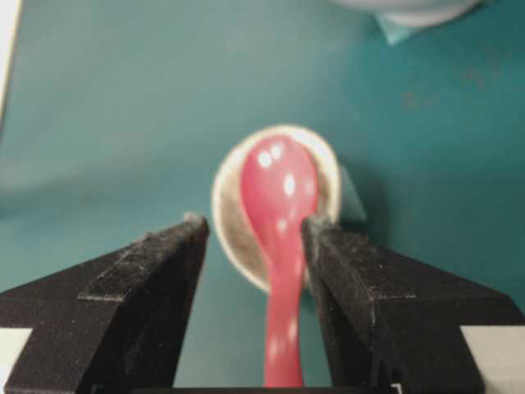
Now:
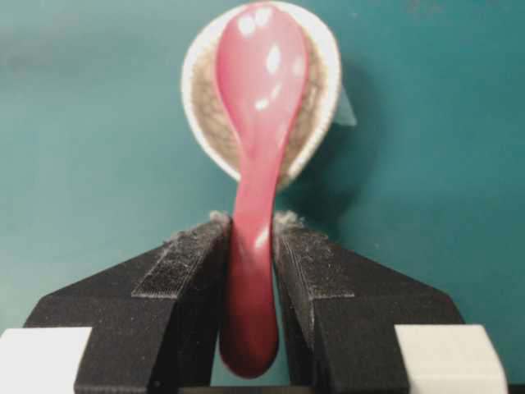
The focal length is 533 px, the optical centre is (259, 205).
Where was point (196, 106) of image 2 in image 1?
[225, 227]
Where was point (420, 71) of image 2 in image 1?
[418, 161]
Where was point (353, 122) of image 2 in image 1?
[364, 217]
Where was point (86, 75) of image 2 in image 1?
[142, 201]
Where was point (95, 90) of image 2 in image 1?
[150, 214]
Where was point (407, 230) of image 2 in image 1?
hidden
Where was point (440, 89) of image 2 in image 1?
[437, 176]
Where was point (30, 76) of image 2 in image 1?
[99, 208]
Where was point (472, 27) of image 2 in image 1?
[462, 114]
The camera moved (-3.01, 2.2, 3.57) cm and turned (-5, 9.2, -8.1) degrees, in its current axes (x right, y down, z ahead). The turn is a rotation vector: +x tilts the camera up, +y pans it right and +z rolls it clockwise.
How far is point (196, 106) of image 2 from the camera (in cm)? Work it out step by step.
Same point in image 1: (225, 227)
Lens distortion: small
Corrected for the turn = (225, 227) rotated by (5, -9.2, 8.1) degrees = (138, 169)
Shift in y = 169 - 106 = 63 px
Pixels from centre = 169 - 205 = -36 px
Depth = (focal length * move down - pixels from centre * move ahead) / shift = (533 * 2.2 - (-36) * 3.57) / 63 = (1172.6 - (-128.52)) / 63 = 1301.12 / 63 = 20.7 cm
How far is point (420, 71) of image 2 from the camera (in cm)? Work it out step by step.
Same point in image 1: (418, 161)
Lens distortion: small
Corrected for the turn = (418, 161) rotated by (5, -9.2, 8.1) degrees = (337, 133)
Shift in x = 337 - 420 = -83 px
Pixels from centre = 337 - 259 = 78 px
Depth = (focal length * move right - pixels from centre * move ahead) / shift = (533 * (-3.01) - 78 * 3.57) / (-83) = (-1604.33 - 278.46) / (-83) = -1882.79 / (-83) = 22.7 cm
